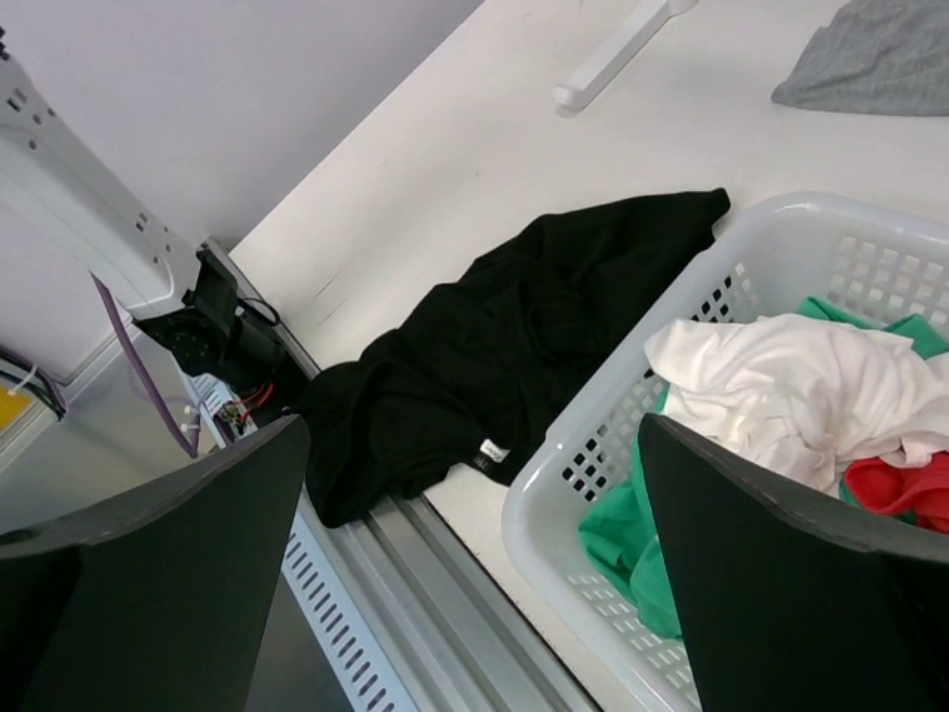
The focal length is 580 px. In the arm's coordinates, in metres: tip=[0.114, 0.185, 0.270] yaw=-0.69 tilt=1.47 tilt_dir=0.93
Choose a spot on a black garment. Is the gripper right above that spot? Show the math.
Black garment: at (498, 347)
Going straight down, the gripper lands at: (627, 579)
Gap right in the picture ≈ -0.075 m
Gap up in the picture ≈ 0.176 m
Picture right, in the arm's axes = (cos(yaw), sin(yaw)) = (cos(-0.69), sin(-0.69)) = (0.771, -0.637)
Picture up, in the arm's axes = (-sin(yaw), cos(yaw)) = (0.637, 0.771)
Move = gap right · picture right + gap up · picture up = -0.075 · (0.771, -0.637) + 0.176 · (0.637, 0.771) = (0.054, 0.183) m
Goal = tip + move = (0.114, 0.185) + (0.054, 0.183) = (0.168, 0.368) m
Length of the move = √(0.054² + 0.183²) = 0.191 m
Lined up (within 0.02 m)? 0.191 ≥ 0.02, so no
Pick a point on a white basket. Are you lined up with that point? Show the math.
White basket: at (878, 263)
Going straight down, the gripper lands at: (627, 579)
Gap right in the picture ≈ 0.157 m
Gap up in the picture ≈ 0.145 m
Picture right, in the arm's axes = (cos(yaw), sin(yaw)) = (cos(-0.69), sin(-0.69)) = (0.771, -0.637)
Picture up, in the arm's axes = (-sin(yaw), cos(yaw)) = (0.637, 0.771)
Move = gap right · picture right + gap up · picture up = 0.157 · (0.771, -0.637) + 0.145 · (0.637, 0.771) = (0.213, 0.012) m
Goal = tip + move = (0.114, 0.185) + (0.213, 0.012) = (0.327, 0.197) m
Length of the move = √(0.213² + 0.012²) = 0.213 m
Lined up (within 0.02 m)? 0.213 ≥ 0.02, so no
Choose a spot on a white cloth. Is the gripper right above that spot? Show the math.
White cloth: at (805, 396)
Going straight down, the gripper lands at: (627, 579)
Gap right in the picture ≈ 0.094 m
Gap up in the picture ≈ 0.052 m
Picture right, in the arm's axes = (cos(yaw), sin(yaw)) = (cos(-0.69), sin(-0.69)) = (0.771, -0.637)
Picture up, in the arm's axes = (-sin(yaw), cos(yaw)) = (0.637, 0.771)
Move = gap right · picture right + gap up · picture up = 0.094 · (0.771, -0.637) + 0.052 · (0.637, 0.771) = (0.106, -0.020) m
Goal = tip + move = (0.114, 0.185) + (0.106, -0.020) = (0.220, 0.165) m
Length of the move = √(0.106² + (-0.020)²) = 0.108 m
Lined up (within 0.02 m)? 0.108 ≥ 0.02, so no
